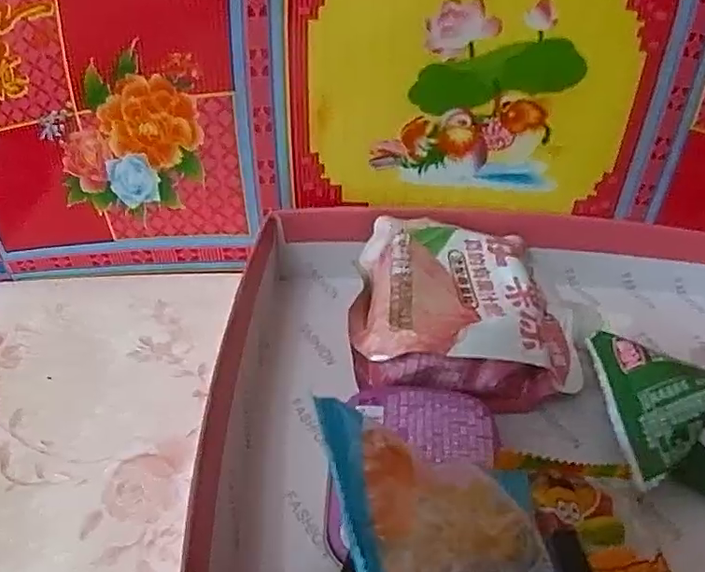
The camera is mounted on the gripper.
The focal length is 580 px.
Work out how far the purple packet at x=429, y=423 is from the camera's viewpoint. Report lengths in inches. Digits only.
6.1
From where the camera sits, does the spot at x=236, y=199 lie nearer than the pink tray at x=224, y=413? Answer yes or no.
no
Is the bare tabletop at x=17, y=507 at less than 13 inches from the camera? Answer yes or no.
yes
